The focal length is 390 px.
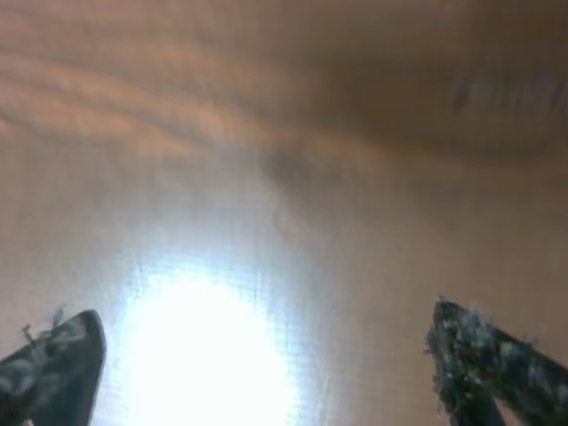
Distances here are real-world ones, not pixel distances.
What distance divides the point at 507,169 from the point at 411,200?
1.68 inches

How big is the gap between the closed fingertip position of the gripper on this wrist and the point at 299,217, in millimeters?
94

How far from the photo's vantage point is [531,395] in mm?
66

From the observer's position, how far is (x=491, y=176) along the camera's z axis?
0.18 meters

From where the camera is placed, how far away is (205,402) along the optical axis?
19.5 centimetres

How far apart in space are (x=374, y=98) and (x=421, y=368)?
0.422ft

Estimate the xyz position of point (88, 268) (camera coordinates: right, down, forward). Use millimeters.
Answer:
(-101, 28, 190)

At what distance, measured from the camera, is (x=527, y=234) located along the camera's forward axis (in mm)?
178

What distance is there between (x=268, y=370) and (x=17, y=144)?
0.560 feet

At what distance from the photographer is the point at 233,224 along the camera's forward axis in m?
0.18

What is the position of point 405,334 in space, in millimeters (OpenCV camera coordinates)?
(57, 57, 186)

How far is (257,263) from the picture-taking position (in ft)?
0.61

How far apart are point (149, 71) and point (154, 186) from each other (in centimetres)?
5.5

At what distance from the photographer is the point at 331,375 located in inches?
7.49

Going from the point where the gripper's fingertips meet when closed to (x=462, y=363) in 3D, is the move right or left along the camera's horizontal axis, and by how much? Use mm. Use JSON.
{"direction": "right", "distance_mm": 45}

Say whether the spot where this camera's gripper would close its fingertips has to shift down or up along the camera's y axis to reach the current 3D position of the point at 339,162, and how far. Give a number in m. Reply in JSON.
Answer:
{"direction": "up", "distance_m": 0.058}

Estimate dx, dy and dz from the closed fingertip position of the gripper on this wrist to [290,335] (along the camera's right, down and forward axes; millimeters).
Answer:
(10, 26, 94)

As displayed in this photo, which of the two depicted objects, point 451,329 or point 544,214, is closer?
point 451,329

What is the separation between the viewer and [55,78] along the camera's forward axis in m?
0.18

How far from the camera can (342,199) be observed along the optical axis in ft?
0.59

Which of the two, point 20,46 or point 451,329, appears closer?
point 451,329

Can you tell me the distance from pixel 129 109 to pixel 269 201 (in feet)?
0.27

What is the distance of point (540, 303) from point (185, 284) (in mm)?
165

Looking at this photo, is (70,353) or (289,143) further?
(289,143)

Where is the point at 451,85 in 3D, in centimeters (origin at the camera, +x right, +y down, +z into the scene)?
(7.3, -5.6, 17.2)
